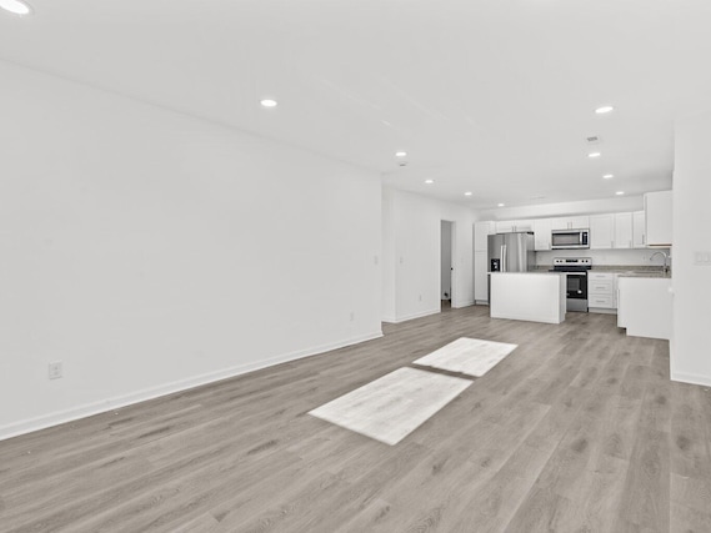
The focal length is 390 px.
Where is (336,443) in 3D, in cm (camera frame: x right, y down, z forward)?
(-12, 115, 252)

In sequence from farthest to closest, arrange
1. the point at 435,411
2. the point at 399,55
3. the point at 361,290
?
the point at 361,290 → the point at 435,411 → the point at 399,55

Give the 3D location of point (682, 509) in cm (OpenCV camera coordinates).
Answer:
(155, 115, 187)

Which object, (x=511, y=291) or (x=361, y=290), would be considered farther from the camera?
(x=511, y=291)

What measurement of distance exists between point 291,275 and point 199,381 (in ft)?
5.01

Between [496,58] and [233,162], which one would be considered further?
[233,162]

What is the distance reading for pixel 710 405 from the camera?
3.17 m

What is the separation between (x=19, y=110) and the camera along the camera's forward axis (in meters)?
2.67

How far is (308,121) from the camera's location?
12.4 feet

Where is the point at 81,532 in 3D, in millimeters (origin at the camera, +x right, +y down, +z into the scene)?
(-1213, 1179, 1708)

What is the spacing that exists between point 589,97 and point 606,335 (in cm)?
411

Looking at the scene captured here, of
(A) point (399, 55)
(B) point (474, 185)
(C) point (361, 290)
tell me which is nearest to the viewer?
(A) point (399, 55)

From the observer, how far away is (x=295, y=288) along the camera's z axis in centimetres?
463

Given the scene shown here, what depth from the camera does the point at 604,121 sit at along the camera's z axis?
3852mm

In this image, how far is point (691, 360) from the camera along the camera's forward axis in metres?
3.70

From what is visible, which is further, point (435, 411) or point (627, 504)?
point (435, 411)

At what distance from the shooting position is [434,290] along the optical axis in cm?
829

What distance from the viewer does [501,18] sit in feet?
7.11

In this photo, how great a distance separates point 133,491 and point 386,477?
4.38ft

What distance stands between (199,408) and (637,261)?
8.96 metres

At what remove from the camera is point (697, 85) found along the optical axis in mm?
3028

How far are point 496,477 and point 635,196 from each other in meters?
8.51

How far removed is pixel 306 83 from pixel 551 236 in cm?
777
